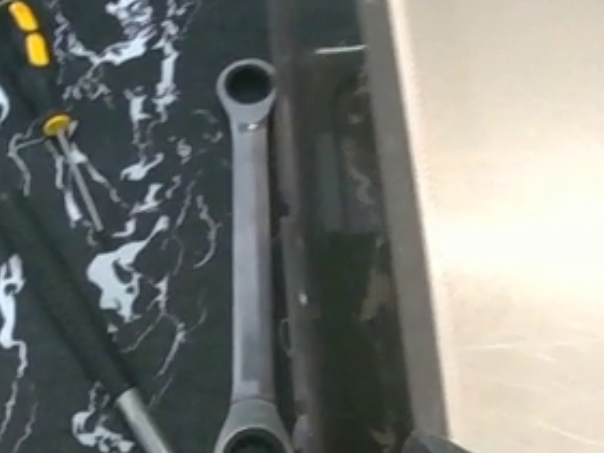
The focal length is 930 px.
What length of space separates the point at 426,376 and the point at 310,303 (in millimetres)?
232

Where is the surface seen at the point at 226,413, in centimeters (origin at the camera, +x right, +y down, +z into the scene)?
(-3.5, 8.5, 41.7)

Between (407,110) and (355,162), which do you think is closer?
(407,110)

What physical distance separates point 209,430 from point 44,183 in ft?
0.525

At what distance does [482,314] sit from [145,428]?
21.6cm

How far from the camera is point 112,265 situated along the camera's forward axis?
453 millimetres

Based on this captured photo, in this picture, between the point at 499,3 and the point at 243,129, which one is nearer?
the point at 499,3

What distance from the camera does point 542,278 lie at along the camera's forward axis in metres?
0.239

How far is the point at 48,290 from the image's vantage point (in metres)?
0.441

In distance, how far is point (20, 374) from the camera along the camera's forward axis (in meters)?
0.424

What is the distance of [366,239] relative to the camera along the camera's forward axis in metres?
0.462

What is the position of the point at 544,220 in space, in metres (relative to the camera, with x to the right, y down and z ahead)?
(0.059, -0.001, 0.246)

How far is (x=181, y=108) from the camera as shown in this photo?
1.635ft

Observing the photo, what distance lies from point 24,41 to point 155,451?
241mm

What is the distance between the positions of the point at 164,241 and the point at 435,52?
22.2 centimetres

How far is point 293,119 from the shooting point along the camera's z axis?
1.620 ft

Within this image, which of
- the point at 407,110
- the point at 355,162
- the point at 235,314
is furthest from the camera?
the point at 355,162

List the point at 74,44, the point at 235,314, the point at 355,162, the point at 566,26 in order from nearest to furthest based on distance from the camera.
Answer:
the point at 566,26, the point at 235,314, the point at 355,162, the point at 74,44

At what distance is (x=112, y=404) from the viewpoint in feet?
1.368

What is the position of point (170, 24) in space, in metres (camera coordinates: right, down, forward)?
(-0.074, -0.111, 0.525)

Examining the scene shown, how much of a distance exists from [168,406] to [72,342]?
5.8 centimetres

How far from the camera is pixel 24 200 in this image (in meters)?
0.466

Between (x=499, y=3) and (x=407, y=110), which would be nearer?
(x=407, y=110)
